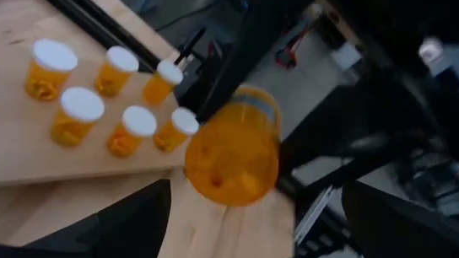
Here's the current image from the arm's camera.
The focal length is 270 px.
Measured from the fingertips in the gripper frame, the orange medicine bottle at [232, 149] lies 1.1 centimetres left, 1.5 centimetres up and 0.8 centimetres forward.
The distance from the camera to the white cap at [56, 58] is 31.6 centimetres.
According to the wrist camera, the white cap at [56, 58] sits relative to the claw's center line at 4.3 centimetres up.
The sideways correction needed to align the end effector with the white cap at [56, 58] is 22.0 centimetres left.
